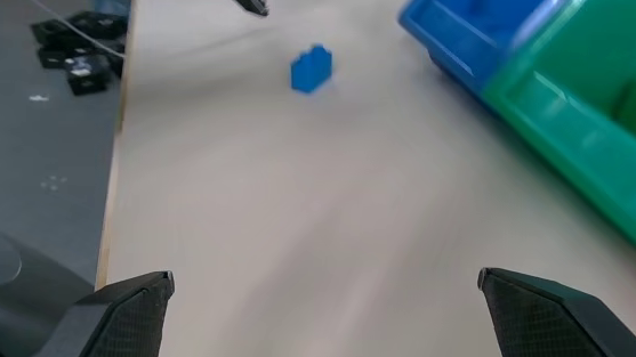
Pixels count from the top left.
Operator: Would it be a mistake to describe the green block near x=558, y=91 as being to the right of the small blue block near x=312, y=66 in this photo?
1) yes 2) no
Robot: 2
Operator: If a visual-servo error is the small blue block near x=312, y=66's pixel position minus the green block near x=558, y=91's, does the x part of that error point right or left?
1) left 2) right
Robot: 1
